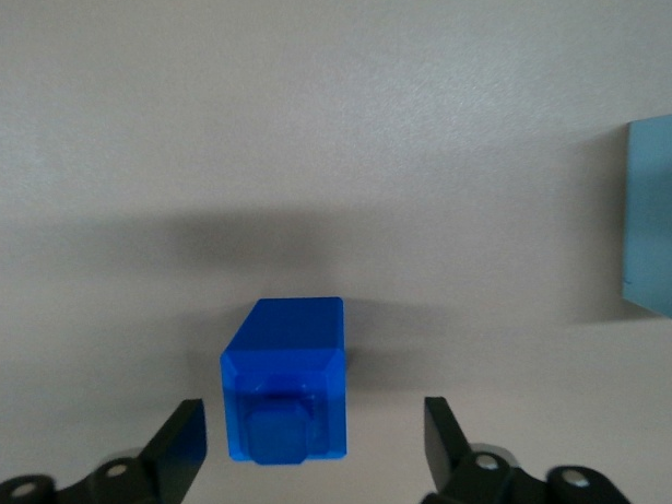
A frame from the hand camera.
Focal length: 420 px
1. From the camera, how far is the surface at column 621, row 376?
22cm
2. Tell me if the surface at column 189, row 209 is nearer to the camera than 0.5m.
yes
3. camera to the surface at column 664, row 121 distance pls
18cm
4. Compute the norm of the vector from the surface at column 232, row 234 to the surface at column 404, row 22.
13cm
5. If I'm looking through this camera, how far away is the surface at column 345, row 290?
22cm
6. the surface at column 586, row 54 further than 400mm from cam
no
